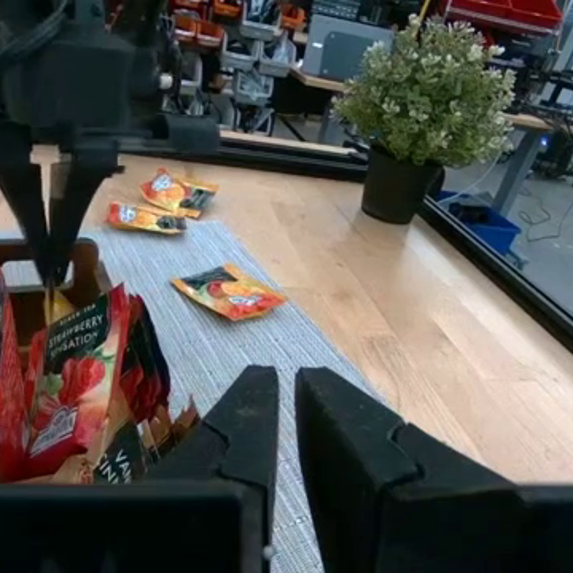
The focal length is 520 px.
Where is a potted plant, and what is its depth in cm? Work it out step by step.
Location: (425, 101)
Edges: (370, 47), (459, 165)
Size in the image = sqrt((459 - 370)^2 + (165 - 47)^2) = 148 px
Actual size: about 15.8 cm
Depth = focal length * actual size / size in the image = 520 * 15.8 / 148 = 55.5 cm
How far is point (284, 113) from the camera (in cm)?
221.0
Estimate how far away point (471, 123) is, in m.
0.52
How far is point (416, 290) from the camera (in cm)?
48.7
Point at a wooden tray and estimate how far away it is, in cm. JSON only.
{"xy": [32, 304], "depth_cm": 29.6}
